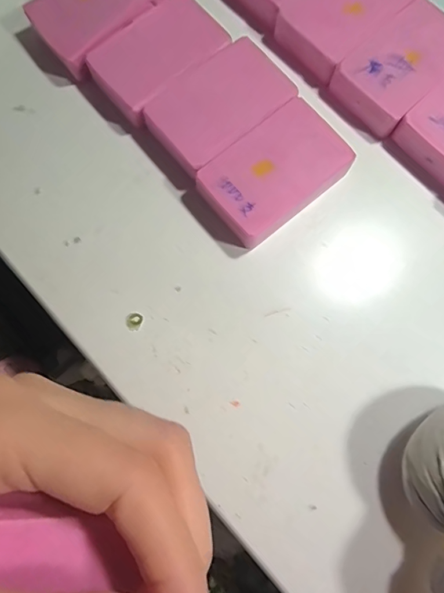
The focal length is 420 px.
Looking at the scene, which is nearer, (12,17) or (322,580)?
(322,580)

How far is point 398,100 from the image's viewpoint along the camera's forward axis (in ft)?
0.704

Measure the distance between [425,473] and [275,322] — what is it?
0.089 m

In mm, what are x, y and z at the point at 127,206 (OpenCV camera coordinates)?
(-50, -47, 221)

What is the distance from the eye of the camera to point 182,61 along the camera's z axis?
8.71 inches

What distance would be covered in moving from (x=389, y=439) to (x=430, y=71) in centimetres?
18.7

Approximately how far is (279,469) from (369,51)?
0.215m

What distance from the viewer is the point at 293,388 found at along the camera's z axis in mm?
202

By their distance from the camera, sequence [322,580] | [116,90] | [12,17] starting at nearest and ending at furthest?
[322,580] < [116,90] < [12,17]

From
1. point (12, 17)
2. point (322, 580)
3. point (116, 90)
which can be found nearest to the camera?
point (322, 580)

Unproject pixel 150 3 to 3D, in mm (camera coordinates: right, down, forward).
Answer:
(-38, -155, 223)

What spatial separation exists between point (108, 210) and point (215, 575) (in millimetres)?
205

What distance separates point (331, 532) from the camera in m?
0.189

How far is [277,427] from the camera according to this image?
19.8 centimetres

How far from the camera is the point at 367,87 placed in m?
0.217

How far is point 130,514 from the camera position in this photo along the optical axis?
94mm

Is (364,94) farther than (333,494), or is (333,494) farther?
(364,94)

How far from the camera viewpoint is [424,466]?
0.170 m

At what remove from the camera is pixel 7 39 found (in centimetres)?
24.1

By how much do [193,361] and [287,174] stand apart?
102 millimetres

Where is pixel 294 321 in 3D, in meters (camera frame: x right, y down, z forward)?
(0.036, 0.012, 0.209)

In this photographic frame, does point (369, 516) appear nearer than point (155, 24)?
Yes

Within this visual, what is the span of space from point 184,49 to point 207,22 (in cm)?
2.0
